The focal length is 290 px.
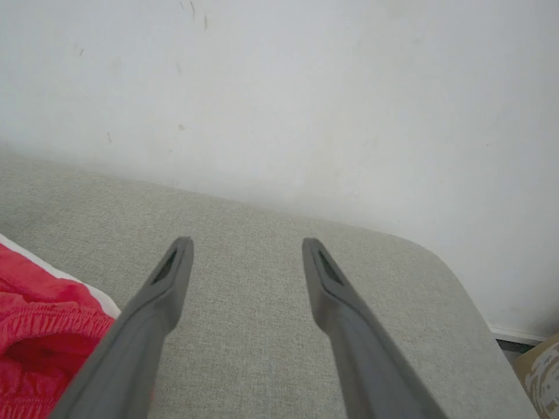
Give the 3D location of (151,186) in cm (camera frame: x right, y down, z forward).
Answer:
(-17.4, -3.1, 37.6)

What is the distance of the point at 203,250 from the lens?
0.30m

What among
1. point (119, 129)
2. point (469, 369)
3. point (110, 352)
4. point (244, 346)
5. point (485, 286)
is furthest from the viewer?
point (485, 286)

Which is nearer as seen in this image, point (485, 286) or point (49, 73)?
point (49, 73)

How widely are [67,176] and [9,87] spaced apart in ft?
0.76

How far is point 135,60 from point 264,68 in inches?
7.24

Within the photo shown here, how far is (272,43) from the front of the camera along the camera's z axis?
1.238 ft

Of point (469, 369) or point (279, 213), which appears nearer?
point (469, 369)

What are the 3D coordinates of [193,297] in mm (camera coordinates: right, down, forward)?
(-77, 78, 250)

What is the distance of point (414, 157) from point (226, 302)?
38.5cm

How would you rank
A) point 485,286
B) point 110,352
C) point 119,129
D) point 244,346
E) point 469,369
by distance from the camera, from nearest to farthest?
point 110,352, point 244,346, point 469,369, point 119,129, point 485,286

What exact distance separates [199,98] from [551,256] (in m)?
0.73

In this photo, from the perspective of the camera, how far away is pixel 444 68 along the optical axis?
0.40 meters

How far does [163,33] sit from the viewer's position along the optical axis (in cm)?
36.6

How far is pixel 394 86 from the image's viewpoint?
41.5cm

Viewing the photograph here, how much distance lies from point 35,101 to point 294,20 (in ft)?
1.40

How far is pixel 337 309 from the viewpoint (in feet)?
0.25

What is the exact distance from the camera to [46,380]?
0.15 metres

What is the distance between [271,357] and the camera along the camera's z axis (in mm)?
229

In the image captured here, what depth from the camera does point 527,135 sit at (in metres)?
0.46

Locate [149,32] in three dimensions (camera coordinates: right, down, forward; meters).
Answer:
(-0.174, -0.238, 0.364)

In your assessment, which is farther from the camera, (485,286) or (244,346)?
(485,286)

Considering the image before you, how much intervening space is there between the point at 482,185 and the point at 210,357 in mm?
514
